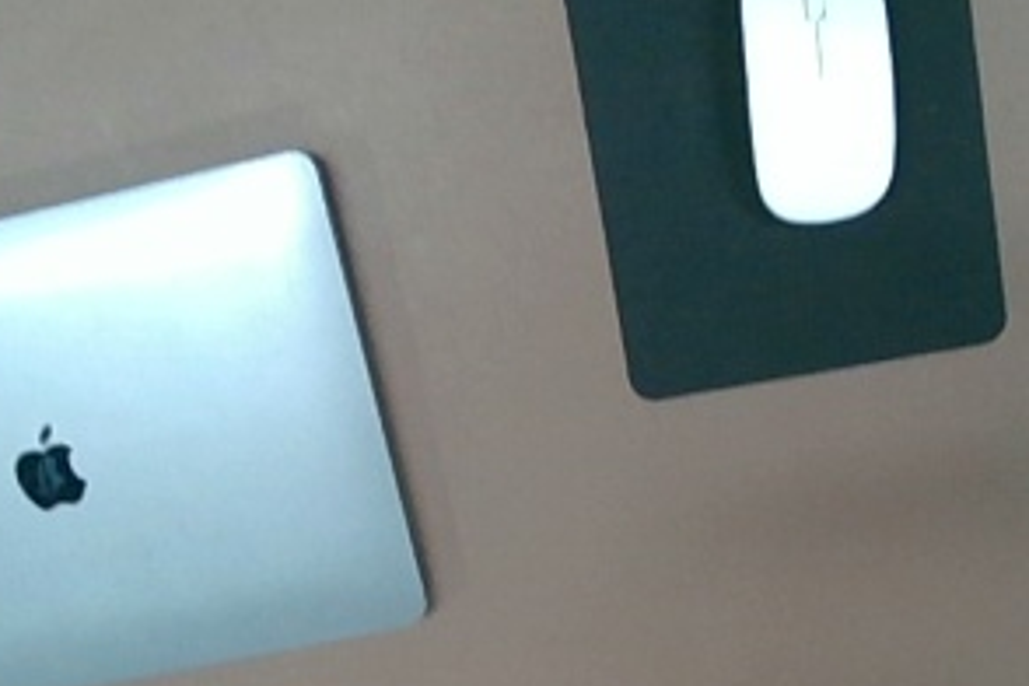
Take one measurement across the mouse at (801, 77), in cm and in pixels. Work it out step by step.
Real span: about 5.9 cm
Edges: (745, 81), (892, 71)
Apparent span = sqrt((892 - 745)^2 + (81 - 71)^2) = 147 px
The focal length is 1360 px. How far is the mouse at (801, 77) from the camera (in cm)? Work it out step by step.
Depth = focal length * real span / apparent span = 1360 * 5.9 / 147 = 54.6 cm
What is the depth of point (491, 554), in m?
0.618
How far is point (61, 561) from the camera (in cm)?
61.4
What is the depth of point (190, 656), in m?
0.624
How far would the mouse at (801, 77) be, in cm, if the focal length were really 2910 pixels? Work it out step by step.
Depth = focal length * real span / apparent span = 2910 * 5.9 / 147 = 116.8 cm
